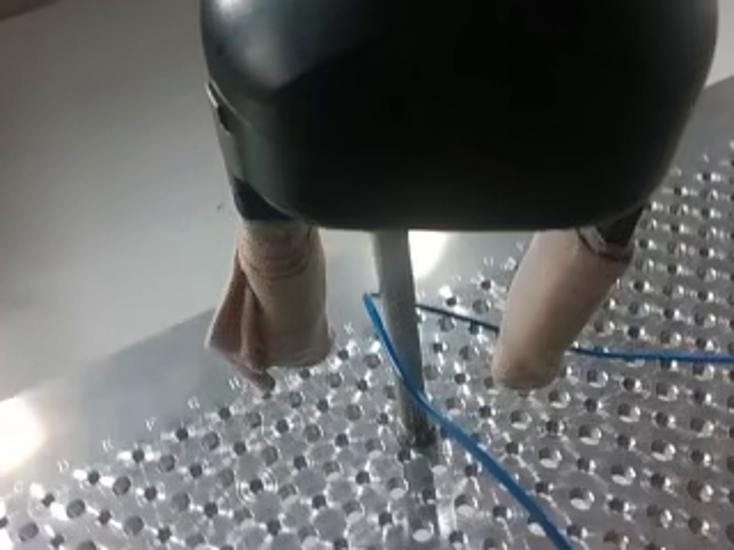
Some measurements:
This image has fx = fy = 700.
[INFO] relative depth the point at (152, 150) wrt the point at (395, 445): 50.9 inches.
[INFO] the thin metal post seen at (397, 303) distance from lens: 9.0 inches.
[INFO] est. distance the thin metal post seen at (397, 303) to the point at (443, 234): 5.9 inches.
[INFO] measured depth of the point at (44, 177): 61.1 inches.
[INFO] closest between the point at (443, 234) and the point at (113, 321): The point at (443, 234).
